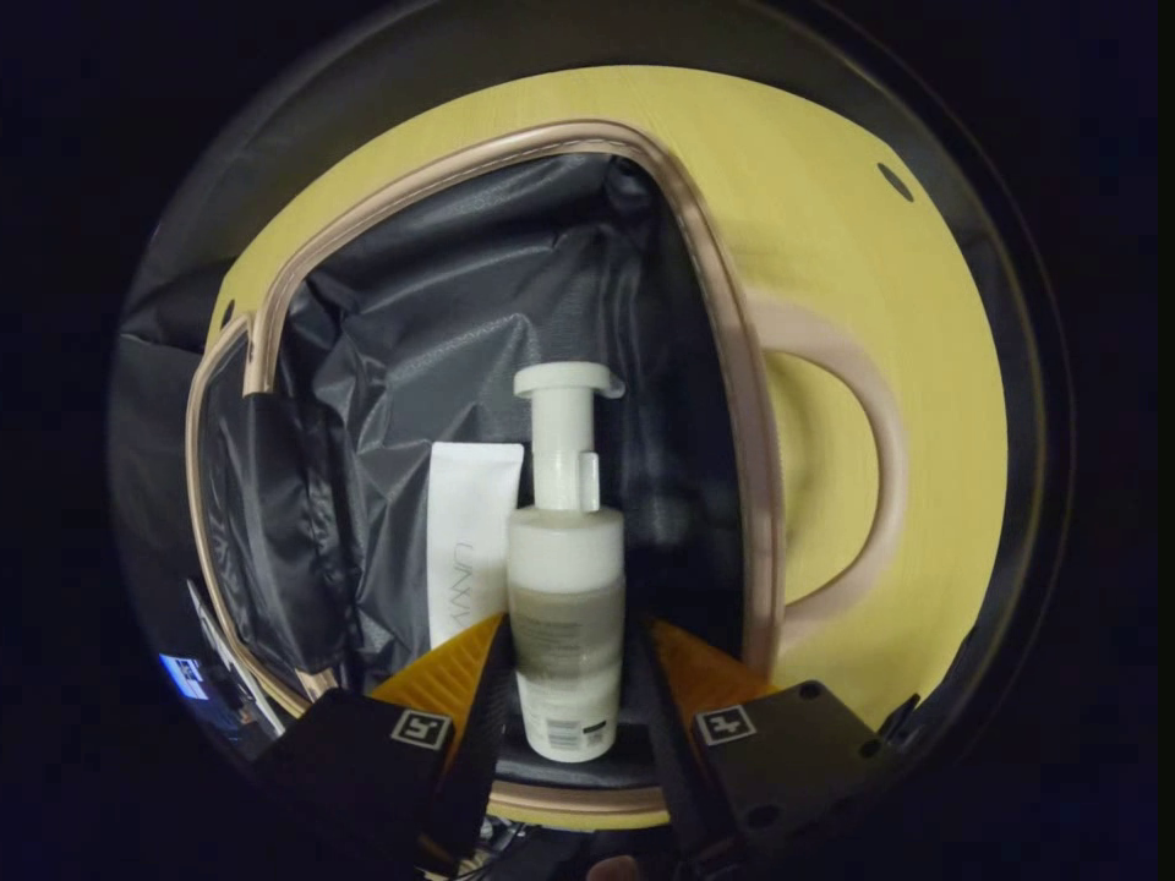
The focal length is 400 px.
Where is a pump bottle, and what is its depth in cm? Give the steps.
Position in the image: (563, 575)
Opposite edges: (506, 564), (624, 560)
Size in the image = sqrt((624 - 506)^2 + (564 - 560)^2) = 118 px
Real size: about 3.6 cm
Depth = focal length * real size / size in the image = 400 * 3.6 / 118 = 12.2 cm
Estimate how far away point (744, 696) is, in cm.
8.2
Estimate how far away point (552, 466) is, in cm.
12.0
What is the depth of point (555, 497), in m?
0.12
